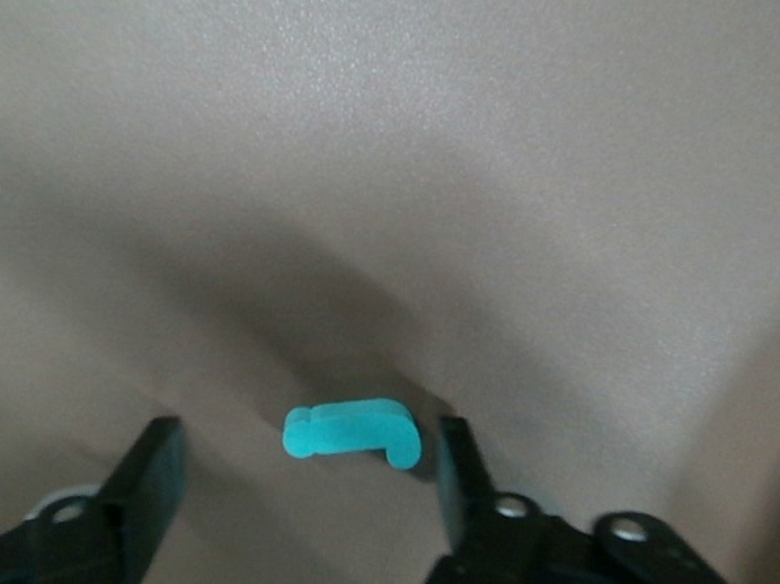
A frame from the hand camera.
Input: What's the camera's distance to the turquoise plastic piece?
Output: It's about 14.5 centimetres away.
